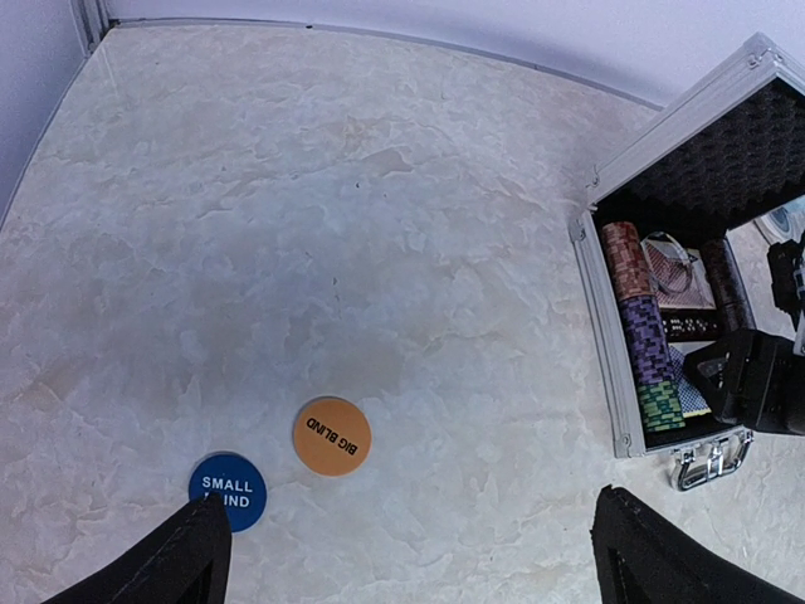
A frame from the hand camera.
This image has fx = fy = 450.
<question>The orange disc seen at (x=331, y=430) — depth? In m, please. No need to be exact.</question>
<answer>Measured from the camera, the orange disc seen at (x=331, y=430) is 0.27 metres away.</answer>
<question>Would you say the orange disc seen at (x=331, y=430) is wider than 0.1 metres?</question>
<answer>Nope.</answer>
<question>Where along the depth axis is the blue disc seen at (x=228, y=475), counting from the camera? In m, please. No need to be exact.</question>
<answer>The blue disc seen at (x=228, y=475) has a depth from the camera of 0.24 metres.</answer>
